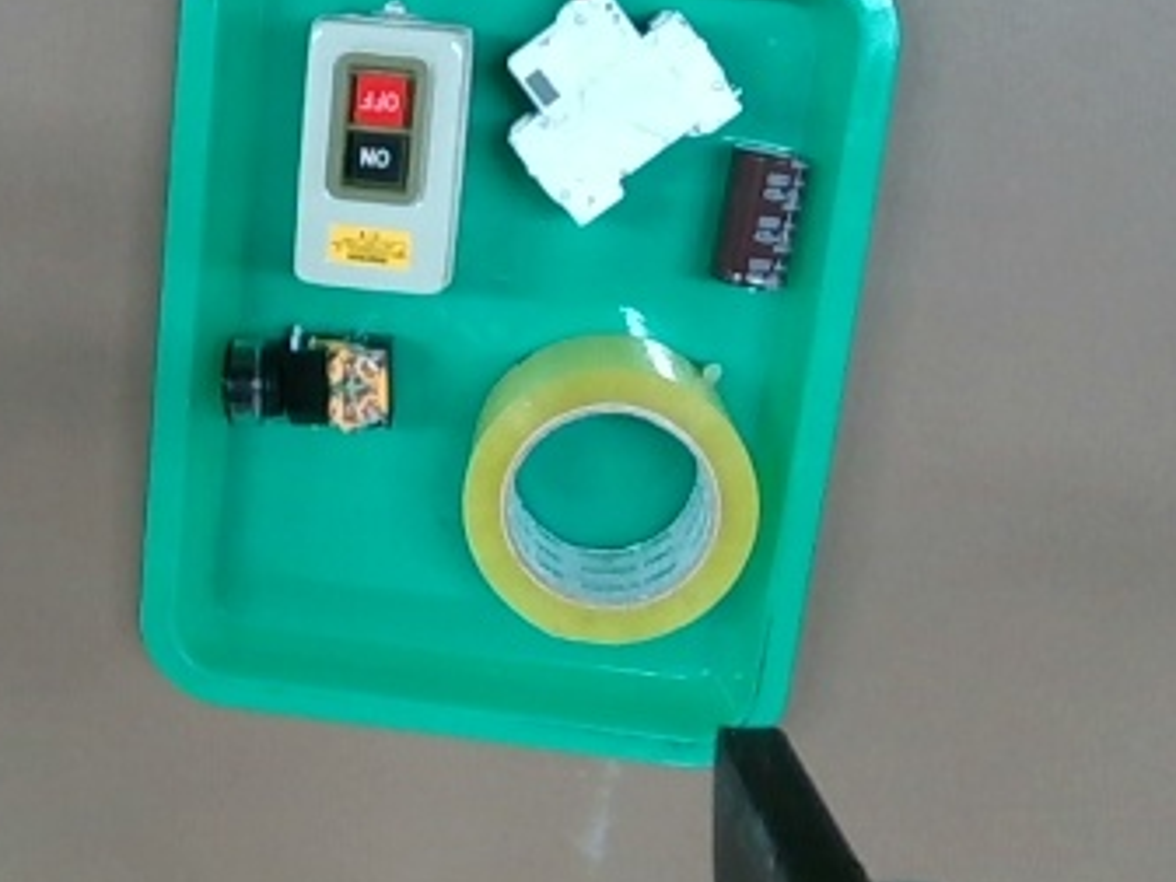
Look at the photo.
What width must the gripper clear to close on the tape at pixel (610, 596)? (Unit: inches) around 4.3 in
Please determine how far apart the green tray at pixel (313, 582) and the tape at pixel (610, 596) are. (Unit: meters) around 0.129 m
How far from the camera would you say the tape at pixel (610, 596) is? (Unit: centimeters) around 53.3 cm
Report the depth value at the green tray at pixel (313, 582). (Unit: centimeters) around 58.0 cm
